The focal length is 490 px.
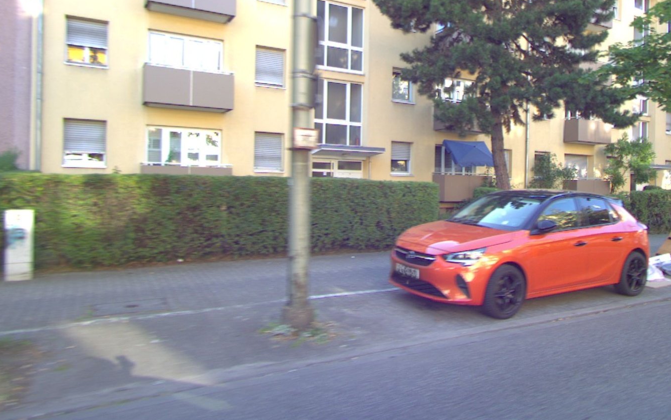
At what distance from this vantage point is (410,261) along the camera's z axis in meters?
5.98

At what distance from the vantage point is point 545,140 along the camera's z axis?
22650 millimetres

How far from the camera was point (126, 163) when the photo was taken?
14791 millimetres

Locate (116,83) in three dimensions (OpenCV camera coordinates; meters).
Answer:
(-6.33, -3.54, 14.50)

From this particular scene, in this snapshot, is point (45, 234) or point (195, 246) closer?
point (45, 234)

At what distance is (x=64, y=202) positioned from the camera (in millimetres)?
7678

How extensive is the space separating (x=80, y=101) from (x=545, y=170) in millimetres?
18856

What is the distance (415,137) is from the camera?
19.3 meters

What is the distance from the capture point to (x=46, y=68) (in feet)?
45.1

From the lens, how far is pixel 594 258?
21.2 ft

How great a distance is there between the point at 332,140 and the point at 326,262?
9.93m

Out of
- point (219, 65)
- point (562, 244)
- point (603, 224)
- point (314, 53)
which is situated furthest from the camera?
point (219, 65)

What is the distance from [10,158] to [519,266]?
11.6 m

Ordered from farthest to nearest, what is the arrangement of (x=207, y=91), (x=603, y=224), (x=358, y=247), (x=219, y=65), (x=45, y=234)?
1. (x=219, y=65)
2. (x=207, y=91)
3. (x=358, y=247)
4. (x=45, y=234)
5. (x=603, y=224)

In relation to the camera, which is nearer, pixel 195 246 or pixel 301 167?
pixel 301 167

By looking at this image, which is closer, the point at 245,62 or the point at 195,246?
the point at 195,246

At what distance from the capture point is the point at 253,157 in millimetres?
16643

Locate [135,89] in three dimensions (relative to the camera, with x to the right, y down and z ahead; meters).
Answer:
(-5.86, -3.44, 14.74)

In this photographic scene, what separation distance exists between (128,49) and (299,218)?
39.4 ft

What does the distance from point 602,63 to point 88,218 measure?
35.4 ft

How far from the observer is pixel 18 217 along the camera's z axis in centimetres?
725

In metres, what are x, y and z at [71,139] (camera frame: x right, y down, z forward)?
(-7.44, -1.93, 14.31)

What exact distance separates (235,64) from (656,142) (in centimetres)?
2416
